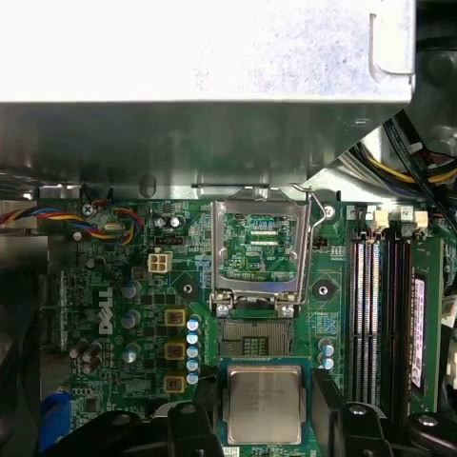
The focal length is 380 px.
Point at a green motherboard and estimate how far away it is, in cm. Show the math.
Pixel: (139, 327)
Edges: (45, 326), (439, 331)
Size in pixels = √((439 - 45)² + (331 - 326)²) = 394 px
True size ≈ 20.6 cm
Distance from the camera = focal length × true size / size in pixels = 380 × 20.6 / 394 = 19.9 cm
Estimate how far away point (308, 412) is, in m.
0.15
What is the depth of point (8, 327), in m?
0.15
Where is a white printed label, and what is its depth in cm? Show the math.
Pixel: (418, 286)
Edges: (416, 386), (419, 279)
Size in pixels = √((419 - 416)² + (386 - 279)²) = 107 px
True size ≈ 5.4 cm
Distance from the camera = focal length × true size / size in pixels = 380 × 5.4 / 107 = 19.2 cm
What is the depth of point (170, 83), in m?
0.07
